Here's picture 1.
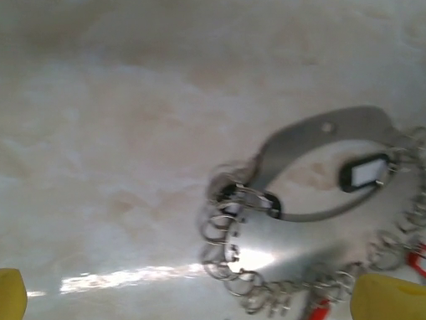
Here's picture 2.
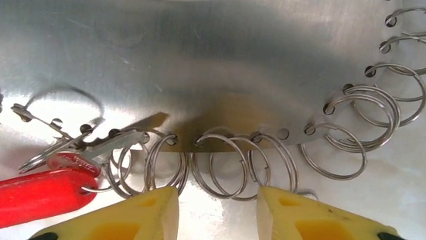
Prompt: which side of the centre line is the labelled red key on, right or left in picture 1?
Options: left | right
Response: right

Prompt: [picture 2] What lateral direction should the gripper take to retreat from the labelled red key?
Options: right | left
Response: right

